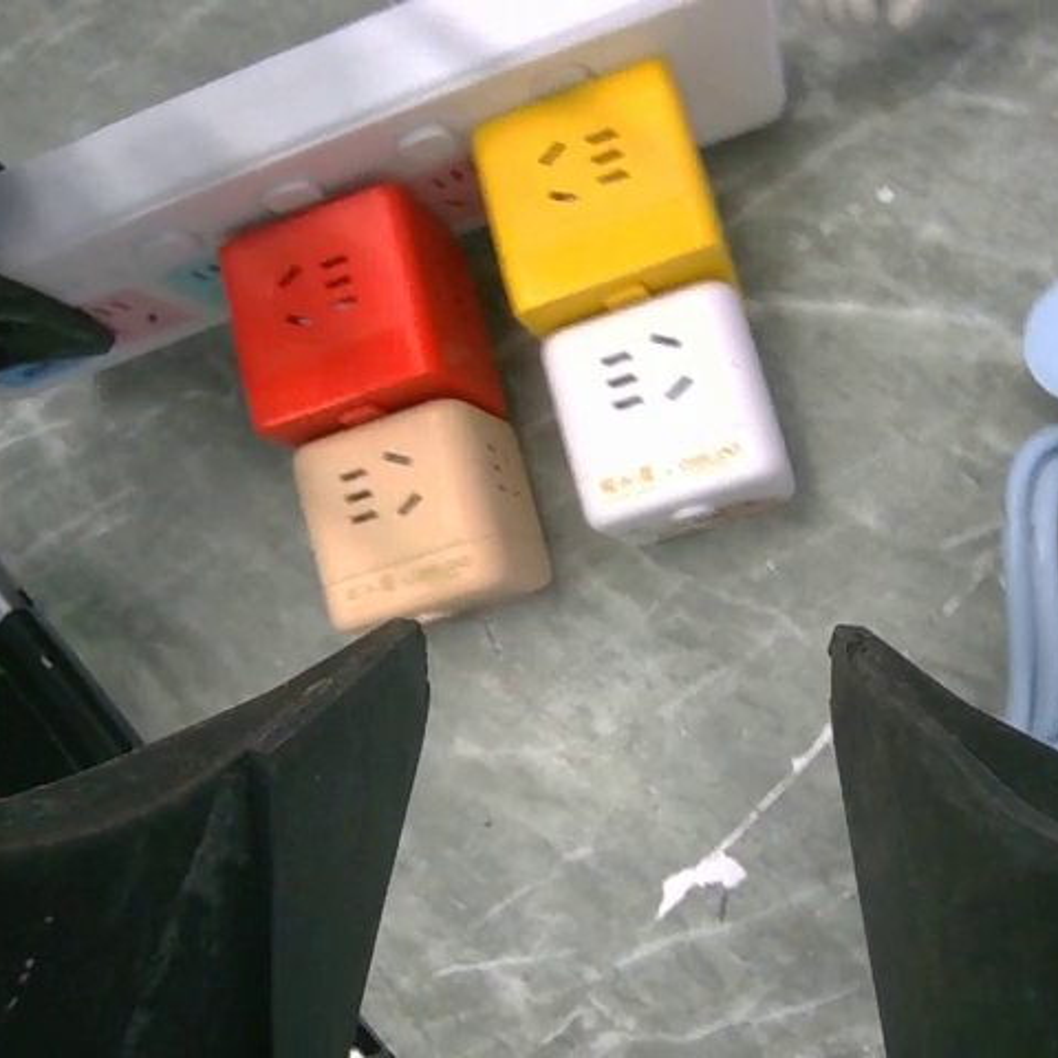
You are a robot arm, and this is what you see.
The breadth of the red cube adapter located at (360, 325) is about 2.9 inches.
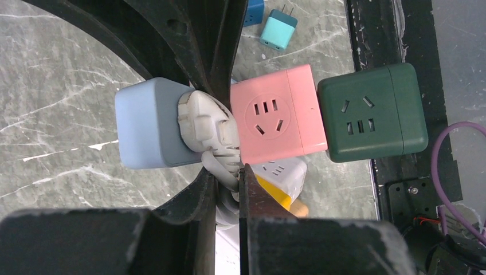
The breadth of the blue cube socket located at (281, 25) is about 1.6 inches.
